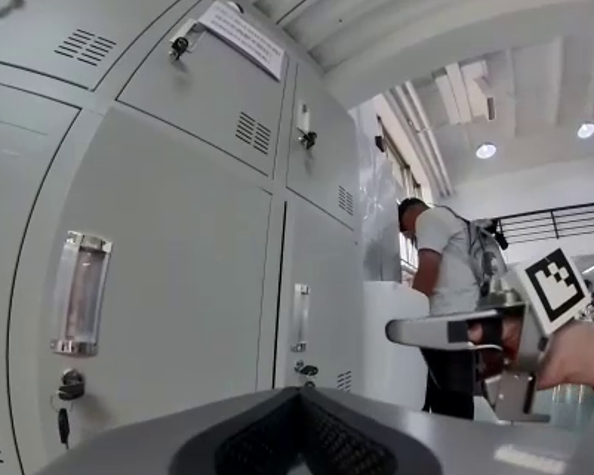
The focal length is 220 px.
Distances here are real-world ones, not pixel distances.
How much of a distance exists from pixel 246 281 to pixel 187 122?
0.241 meters

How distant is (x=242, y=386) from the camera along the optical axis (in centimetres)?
25.1

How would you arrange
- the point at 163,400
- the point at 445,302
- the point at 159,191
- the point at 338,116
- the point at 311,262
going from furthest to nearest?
the point at 445,302 → the point at 338,116 → the point at 311,262 → the point at 159,191 → the point at 163,400

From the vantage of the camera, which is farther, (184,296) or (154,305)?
(184,296)

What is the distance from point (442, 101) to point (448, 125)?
2.371ft

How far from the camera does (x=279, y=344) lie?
0.314 m

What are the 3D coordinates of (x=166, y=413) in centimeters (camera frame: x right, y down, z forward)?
(-14.3, 18.1, 17.2)

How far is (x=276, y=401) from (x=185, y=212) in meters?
0.240

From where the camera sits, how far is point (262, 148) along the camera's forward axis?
0.391 m

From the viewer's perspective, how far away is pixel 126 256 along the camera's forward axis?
0.195 meters

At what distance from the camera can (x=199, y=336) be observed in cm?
22.9

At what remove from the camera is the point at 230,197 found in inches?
12.41

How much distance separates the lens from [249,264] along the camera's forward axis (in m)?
0.313

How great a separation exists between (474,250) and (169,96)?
117.9 cm

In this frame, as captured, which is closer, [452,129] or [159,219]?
[159,219]

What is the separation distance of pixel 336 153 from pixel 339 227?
0.729ft

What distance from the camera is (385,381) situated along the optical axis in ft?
1.556

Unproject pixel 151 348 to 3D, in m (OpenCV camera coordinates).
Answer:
(-0.151, 0.108, 0.187)

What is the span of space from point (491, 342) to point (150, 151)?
1.340ft

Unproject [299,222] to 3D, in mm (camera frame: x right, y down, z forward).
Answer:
(5, -28, 416)

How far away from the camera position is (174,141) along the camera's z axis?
0.883 feet

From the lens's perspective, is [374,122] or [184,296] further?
[374,122]

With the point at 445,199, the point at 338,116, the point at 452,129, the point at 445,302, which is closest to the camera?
the point at 338,116
